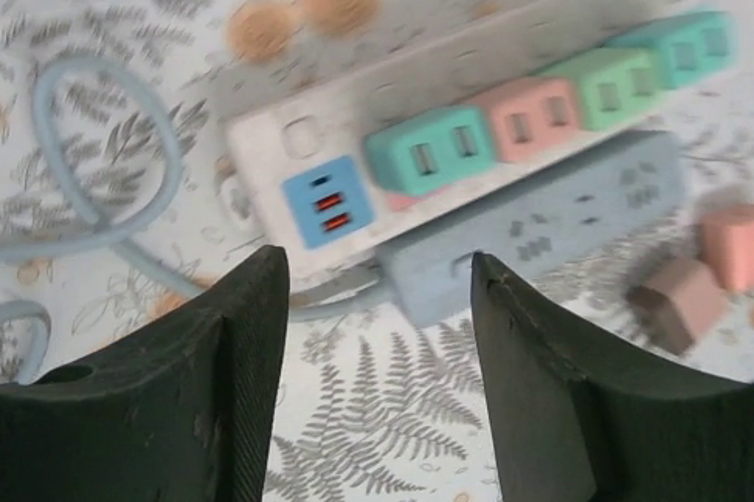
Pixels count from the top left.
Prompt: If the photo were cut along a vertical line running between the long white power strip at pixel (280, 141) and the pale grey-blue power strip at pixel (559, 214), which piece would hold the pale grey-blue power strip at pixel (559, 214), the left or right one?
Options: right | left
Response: right

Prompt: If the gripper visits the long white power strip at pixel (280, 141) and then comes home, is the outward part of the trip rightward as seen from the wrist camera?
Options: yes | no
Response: no

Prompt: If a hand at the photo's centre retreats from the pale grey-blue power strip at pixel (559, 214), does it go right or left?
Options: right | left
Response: left

